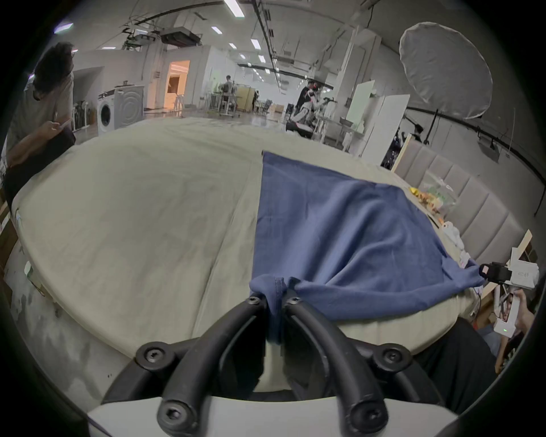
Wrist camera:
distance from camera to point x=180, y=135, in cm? 47.0 centimetres
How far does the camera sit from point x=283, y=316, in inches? 3.3 inches
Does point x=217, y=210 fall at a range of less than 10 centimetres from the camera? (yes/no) No
